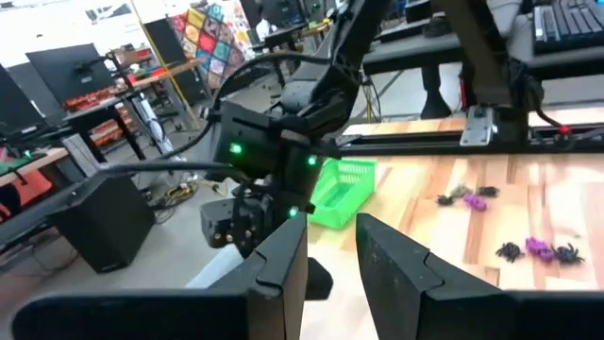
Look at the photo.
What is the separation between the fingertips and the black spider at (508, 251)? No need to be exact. Approximately 0.38 meters
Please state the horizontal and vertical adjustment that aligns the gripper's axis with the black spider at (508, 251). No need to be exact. 0.25 meters right, then 0.17 meters down
